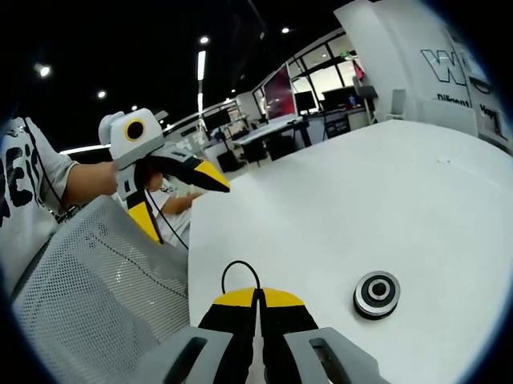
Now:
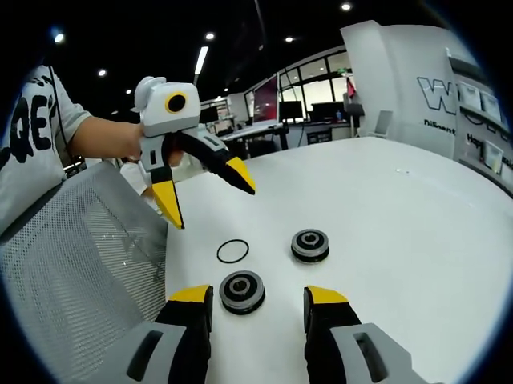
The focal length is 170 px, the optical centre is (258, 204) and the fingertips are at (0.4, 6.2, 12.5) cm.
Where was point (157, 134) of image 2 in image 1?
[128, 164]
